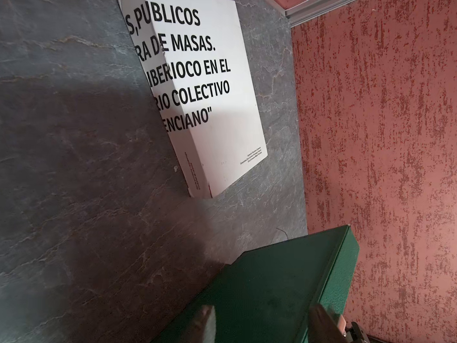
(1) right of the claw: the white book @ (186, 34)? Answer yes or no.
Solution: no
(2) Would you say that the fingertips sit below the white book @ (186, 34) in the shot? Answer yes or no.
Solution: yes
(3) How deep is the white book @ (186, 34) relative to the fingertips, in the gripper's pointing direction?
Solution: 0.233 m
